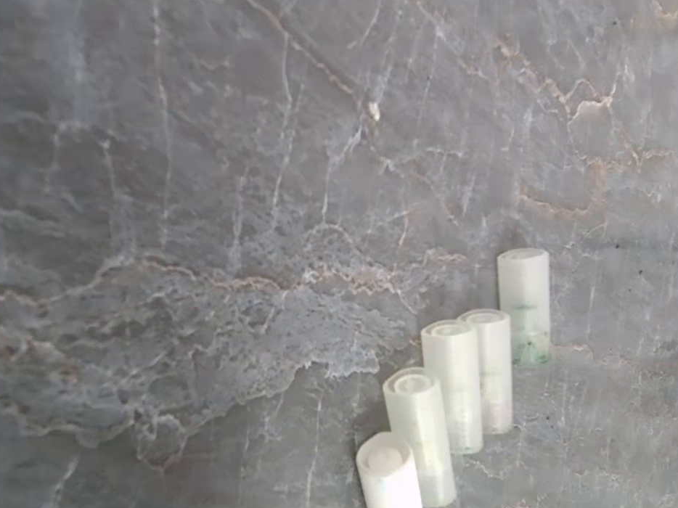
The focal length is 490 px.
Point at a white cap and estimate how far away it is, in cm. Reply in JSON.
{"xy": [386, 467], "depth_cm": 12.7}
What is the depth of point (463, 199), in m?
0.152
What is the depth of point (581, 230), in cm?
20.4
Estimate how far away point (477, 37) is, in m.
0.146
